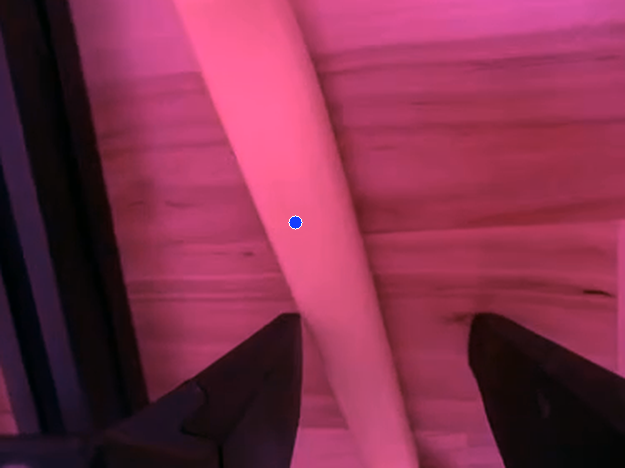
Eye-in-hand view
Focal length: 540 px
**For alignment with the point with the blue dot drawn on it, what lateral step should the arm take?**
0.020 meters left.

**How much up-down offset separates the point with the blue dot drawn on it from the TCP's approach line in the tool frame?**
0.025 meters up.

